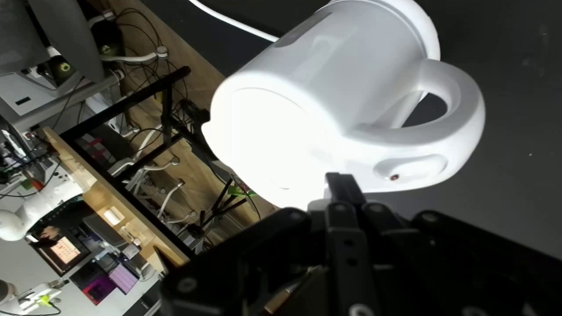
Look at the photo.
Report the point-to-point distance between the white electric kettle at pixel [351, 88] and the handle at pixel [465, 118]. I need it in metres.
It's about 0.064 meters.

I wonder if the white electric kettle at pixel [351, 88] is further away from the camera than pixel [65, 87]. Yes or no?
No

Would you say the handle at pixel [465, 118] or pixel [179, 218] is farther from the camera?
Pixel [179, 218] is more distant.

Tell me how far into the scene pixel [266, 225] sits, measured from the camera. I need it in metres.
Around 0.114 meters.

